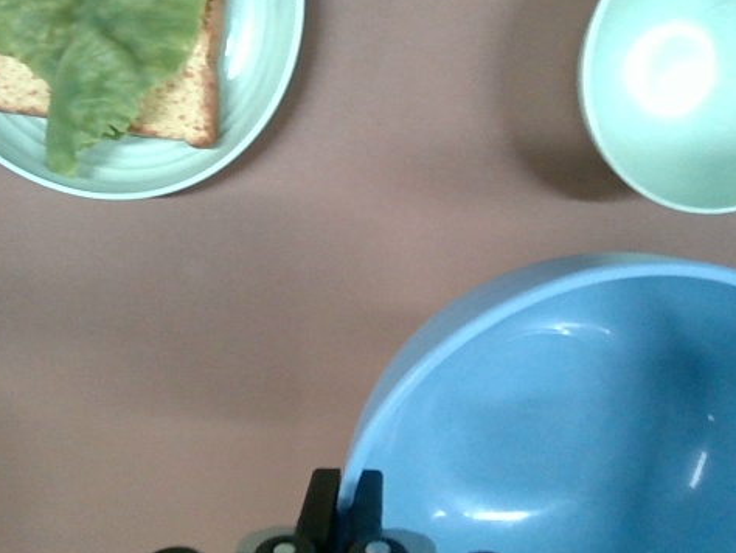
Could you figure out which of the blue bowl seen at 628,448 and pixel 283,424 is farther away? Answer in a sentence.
The farther one is pixel 283,424.
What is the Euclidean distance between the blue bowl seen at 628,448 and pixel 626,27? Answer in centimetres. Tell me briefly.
About 21.4 centimeters apart.
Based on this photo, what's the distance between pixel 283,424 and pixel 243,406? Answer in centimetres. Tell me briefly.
~2.8 centimeters
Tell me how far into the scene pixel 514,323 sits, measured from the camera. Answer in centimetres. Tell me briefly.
Somewhere near 18.3 centimeters.
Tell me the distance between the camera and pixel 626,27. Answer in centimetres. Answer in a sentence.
The camera is 30.1 centimeters from pixel 626,27.
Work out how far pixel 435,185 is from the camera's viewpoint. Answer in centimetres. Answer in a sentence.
The depth is 33.9 centimeters.
